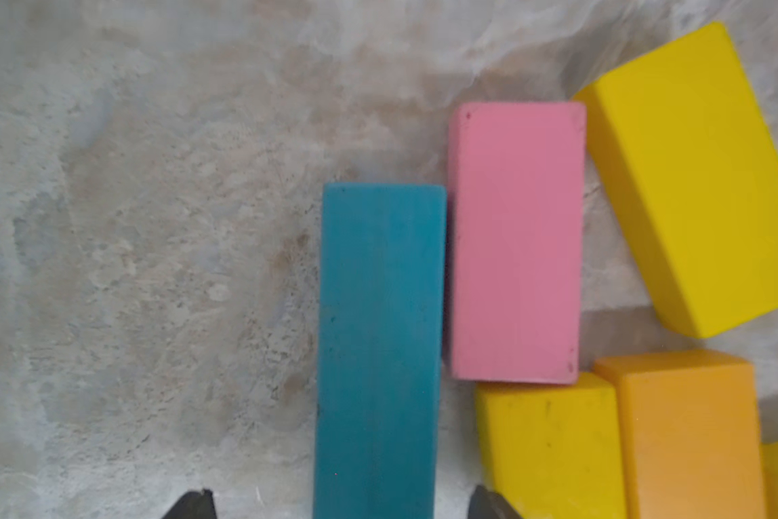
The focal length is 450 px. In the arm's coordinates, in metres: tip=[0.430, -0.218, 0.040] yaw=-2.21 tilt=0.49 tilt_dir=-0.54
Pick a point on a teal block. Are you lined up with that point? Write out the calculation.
Teal block: at (377, 387)
Going straight down, the gripper lands at: (346, 483)
Gap right in the image ~ 0.007 m
Gap up in the image ~ 0.021 m
Image right, in the arm's axes = (cos(yaw), sin(yaw)) = (cos(-2.21), sin(-2.21)) = (-0.597, -0.803)
Image up, in the arm's axes = (-sin(yaw), cos(yaw)) = (0.803, -0.597)
Move = gap right * image right + gap up * image up = 0.007 * (-0.597, -0.803) + 0.021 * (0.803, -0.597) = (0.013, -0.018) m
Target = tip + move = (0.430, -0.218) + (0.013, -0.018) = (0.443, -0.236) m
Length of the move = sqrt(0.013**2 + (-0.018)**2) = 0.022 m
Lined up (within 0.02 m)? 0.022 >= 0.02, so no
